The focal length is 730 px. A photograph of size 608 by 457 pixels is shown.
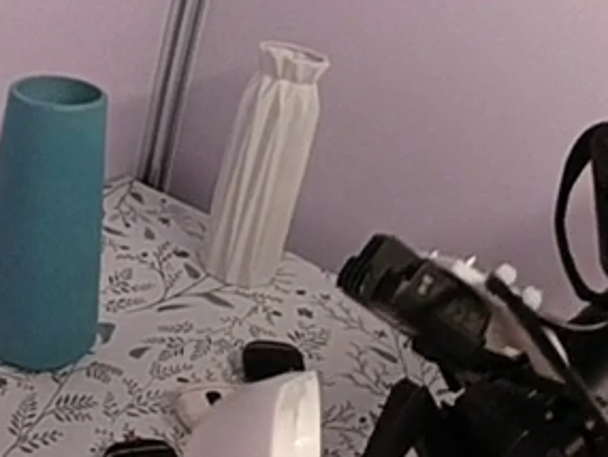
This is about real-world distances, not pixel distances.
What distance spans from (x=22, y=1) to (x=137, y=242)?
279 mm

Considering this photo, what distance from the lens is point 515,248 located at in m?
0.771

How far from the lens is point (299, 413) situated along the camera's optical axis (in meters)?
0.094

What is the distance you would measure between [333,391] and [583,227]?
1.063 feet

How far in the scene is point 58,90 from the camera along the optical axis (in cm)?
51.0

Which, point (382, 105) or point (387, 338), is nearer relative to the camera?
point (387, 338)

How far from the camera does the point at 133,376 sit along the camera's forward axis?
0.574 metres

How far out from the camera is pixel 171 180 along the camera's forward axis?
0.952m

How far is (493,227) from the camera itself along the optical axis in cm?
77.6

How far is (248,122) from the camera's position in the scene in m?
0.677

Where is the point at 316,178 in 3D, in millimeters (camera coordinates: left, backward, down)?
(-15, -860, -59)

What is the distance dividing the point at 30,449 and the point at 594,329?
0.380m

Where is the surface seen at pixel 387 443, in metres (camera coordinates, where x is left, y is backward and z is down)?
(-0.035, -0.301, 0.092)

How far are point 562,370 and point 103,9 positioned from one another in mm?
653

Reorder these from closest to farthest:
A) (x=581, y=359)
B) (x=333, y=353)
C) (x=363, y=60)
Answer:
(x=581, y=359) < (x=333, y=353) < (x=363, y=60)

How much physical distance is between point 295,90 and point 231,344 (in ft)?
0.783

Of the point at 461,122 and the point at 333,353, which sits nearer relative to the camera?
the point at 333,353

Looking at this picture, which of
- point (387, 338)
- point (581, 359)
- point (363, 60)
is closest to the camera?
point (581, 359)

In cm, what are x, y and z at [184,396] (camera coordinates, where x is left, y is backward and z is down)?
(9.2, -54.0, 12.6)

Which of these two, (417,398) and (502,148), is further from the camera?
(502,148)

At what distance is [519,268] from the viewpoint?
2.539 ft

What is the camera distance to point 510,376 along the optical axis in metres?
0.257

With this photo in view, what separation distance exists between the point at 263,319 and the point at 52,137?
0.304m
